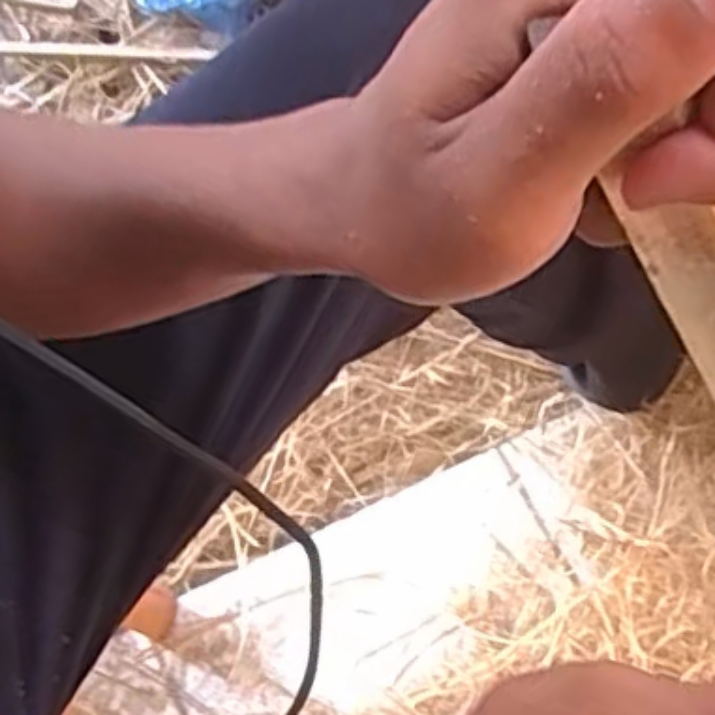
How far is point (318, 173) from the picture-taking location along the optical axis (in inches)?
8.88

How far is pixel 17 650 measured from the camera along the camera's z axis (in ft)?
1.446

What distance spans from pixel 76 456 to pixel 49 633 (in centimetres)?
7.6

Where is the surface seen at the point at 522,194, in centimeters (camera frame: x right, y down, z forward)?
(2.7, -2.6, 17.1)

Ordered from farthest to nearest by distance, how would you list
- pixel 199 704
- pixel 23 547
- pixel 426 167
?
pixel 199 704 > pixel 23 547 > pixel 426 167

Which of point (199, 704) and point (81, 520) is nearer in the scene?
point (81, 520)

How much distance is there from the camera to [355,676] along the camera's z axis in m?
0.744

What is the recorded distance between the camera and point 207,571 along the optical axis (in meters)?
0.805

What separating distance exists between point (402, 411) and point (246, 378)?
405mm

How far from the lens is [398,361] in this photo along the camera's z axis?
891 mm

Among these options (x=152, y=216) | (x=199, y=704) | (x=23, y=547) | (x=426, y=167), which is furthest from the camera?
(x=199, y=704)

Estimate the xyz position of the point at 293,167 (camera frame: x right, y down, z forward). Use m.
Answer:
(-0.014, -0.041, 0.235)

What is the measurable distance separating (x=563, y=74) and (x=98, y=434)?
341 millimetres

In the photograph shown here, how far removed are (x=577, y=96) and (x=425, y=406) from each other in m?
0.722

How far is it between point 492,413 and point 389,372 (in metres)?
0.094

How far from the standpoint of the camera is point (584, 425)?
84.9cm

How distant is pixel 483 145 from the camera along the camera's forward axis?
0.173 metres

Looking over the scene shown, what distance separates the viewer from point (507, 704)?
313 mm

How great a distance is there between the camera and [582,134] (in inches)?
6.31

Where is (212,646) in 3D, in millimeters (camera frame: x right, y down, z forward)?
(-107, 214, 775)

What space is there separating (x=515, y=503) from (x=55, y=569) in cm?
44.8

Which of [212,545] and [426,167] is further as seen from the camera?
[212,545]

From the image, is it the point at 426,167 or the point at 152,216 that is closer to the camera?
the point at 426,167
